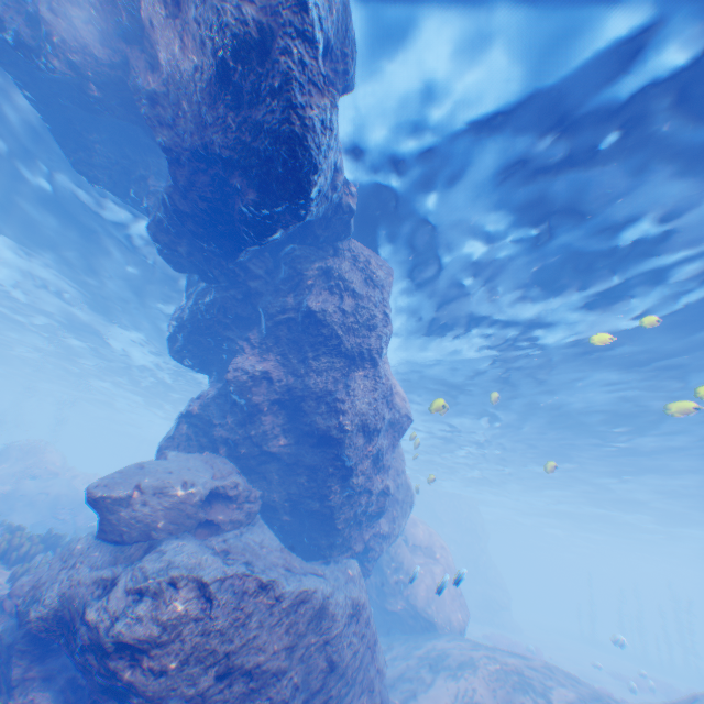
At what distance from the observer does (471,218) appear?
9836 millimetres

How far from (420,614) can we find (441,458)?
1789cm

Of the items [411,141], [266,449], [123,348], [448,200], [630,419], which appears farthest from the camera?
[123,348]

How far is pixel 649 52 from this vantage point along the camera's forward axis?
242 inches

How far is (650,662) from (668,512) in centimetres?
1858

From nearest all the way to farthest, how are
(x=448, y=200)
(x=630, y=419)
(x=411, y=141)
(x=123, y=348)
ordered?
(x=411, y=141), (x=448, y=200), (x=630, y=419), (x=123, y=348)

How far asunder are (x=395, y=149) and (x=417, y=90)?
1339 millimetres

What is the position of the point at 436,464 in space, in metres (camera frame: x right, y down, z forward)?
(8.49, 11.38, 35.53)

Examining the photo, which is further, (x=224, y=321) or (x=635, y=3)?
(x=224, y=321)

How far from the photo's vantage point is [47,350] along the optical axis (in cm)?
3097

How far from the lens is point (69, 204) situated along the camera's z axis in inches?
518

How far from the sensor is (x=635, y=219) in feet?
28.9

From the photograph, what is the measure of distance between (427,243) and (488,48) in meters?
4.96

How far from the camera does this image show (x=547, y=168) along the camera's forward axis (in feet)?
27.0

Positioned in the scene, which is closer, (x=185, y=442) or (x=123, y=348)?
(x=185, y=442)

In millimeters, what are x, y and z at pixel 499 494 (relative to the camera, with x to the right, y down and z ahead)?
(17285, 16643, 41125)

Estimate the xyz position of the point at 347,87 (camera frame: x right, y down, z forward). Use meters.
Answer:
(-0.10, -5.55, 7.39)

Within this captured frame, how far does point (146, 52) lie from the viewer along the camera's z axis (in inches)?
245

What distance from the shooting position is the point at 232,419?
10.4m

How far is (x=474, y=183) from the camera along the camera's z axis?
29.3 ft

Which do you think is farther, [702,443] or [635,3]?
[702,443]

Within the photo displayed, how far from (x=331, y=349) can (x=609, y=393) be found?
45.9 ft

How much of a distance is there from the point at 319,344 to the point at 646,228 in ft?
29.6
